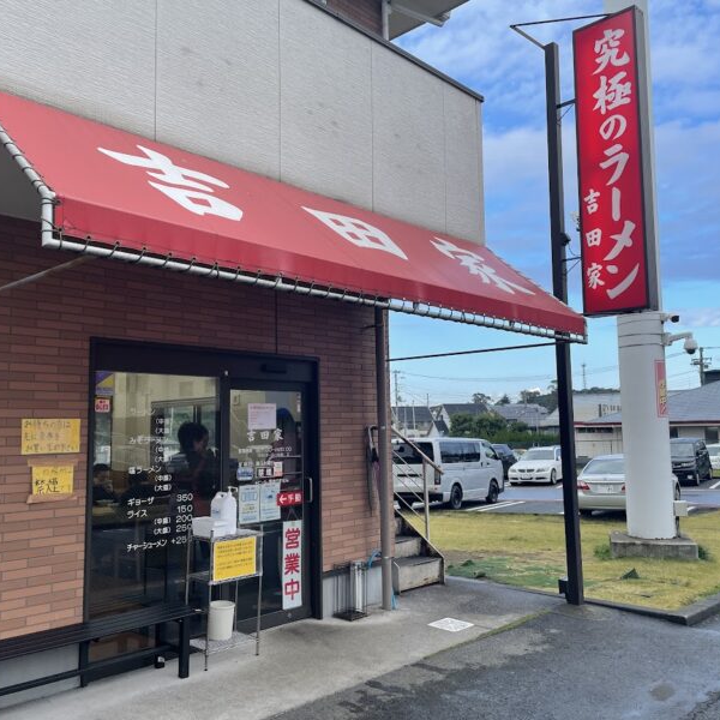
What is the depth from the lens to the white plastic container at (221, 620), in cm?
550.4
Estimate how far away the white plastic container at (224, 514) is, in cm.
555.1
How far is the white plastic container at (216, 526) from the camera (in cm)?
543.4
